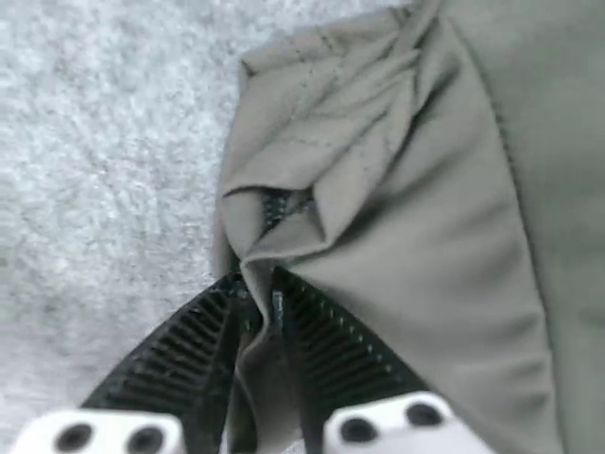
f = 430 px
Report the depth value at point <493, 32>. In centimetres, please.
It's 8.8 centimetres away.
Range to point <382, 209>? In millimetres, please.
107 millimetres from the camera.
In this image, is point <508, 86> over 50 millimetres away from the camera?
Yes
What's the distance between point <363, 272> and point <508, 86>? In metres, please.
Roughly 0.055 metres in a straight line.
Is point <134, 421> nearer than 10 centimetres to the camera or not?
Yes
